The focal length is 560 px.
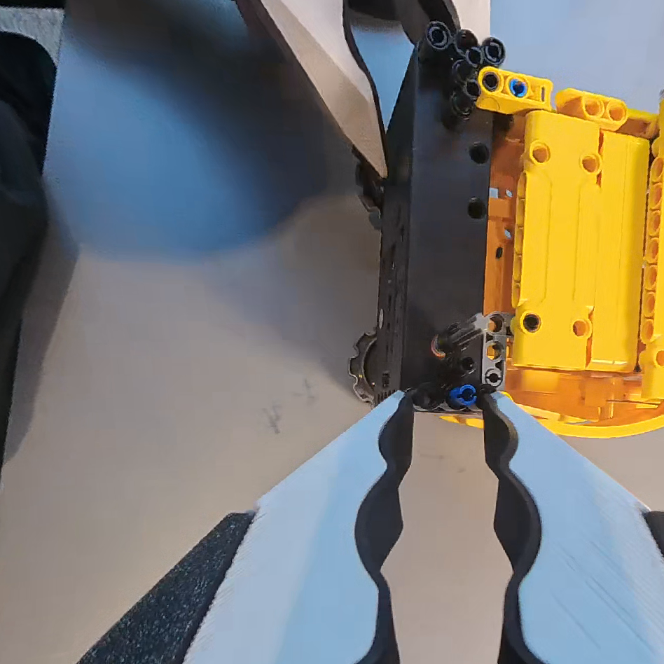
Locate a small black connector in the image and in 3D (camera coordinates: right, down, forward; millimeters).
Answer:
(450,397), at (34, 19, 152)

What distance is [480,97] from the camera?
0.17 metres

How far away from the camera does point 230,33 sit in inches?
12.76

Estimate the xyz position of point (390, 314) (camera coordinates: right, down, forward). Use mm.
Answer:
(21, -4, 186)

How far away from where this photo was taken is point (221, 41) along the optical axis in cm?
32.3

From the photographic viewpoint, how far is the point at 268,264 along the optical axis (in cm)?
28.1

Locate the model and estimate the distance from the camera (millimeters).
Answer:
[621, 248], 165 millimeters

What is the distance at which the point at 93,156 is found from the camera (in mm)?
303

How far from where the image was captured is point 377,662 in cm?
6.3

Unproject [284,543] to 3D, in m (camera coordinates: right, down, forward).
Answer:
(-0.007, 0.033, 0.087)

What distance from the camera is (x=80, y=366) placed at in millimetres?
267

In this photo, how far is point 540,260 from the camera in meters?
0.16
